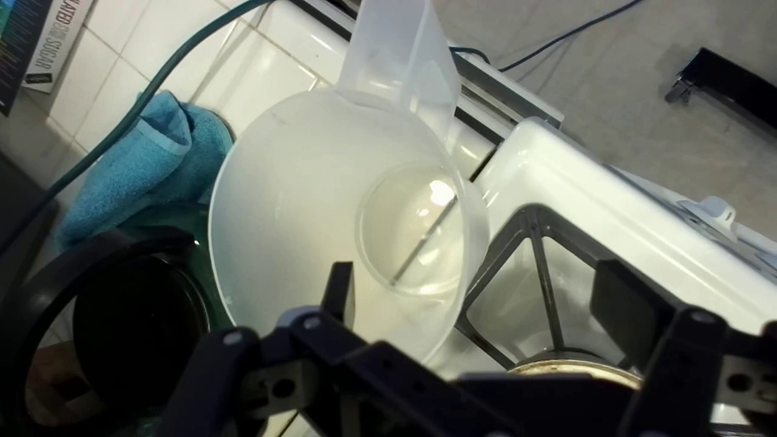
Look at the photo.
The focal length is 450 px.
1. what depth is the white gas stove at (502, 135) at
Around 380 mm.
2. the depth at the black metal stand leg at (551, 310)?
Estimated at 341 mm.
